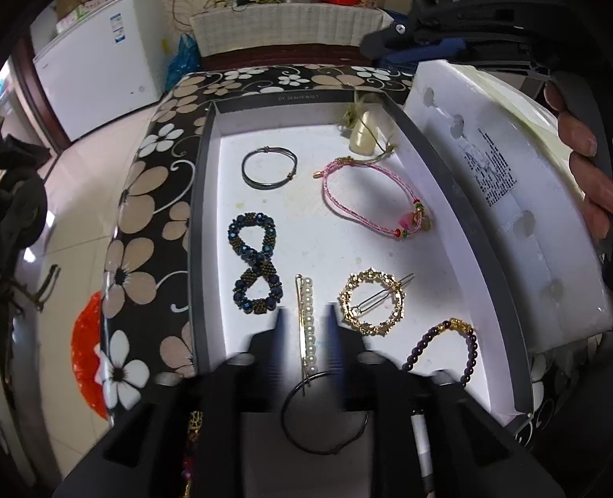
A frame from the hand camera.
Query: Do you see a blue beaded figure-eight anywhere? Format: JSON
Result: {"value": true}
Query: Is there a pearl hair pin in this image? Format: JSON
Result: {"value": true}
Query: How much distance separates the camera from the point at (182, 196) (mm)? Format: JSON
Result: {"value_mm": 172}
Query: distance from camera to the shallow grey-rimmed tray @ (199, 238) (mm)? Format: JSON
Result: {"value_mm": 120}
